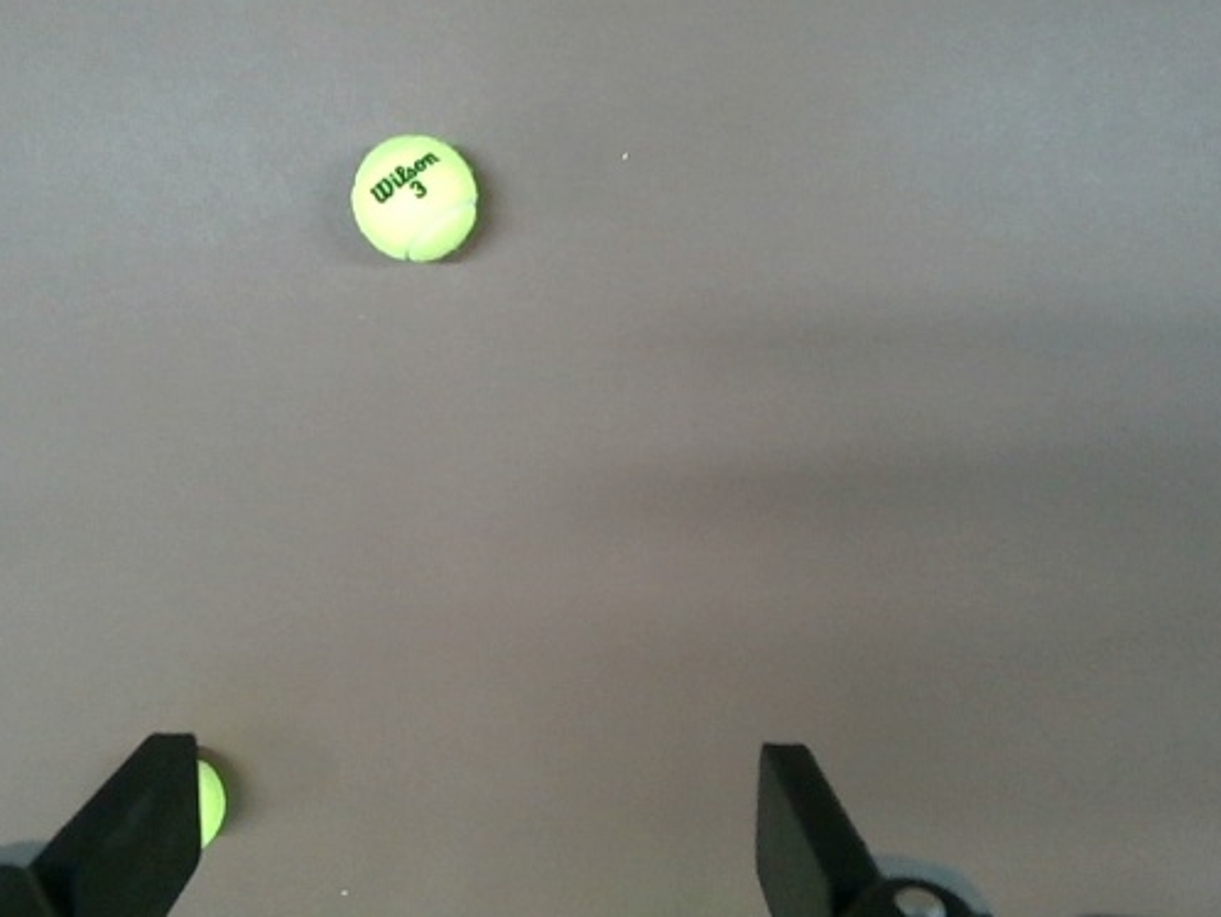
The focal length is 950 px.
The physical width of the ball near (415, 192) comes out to 67 mm.
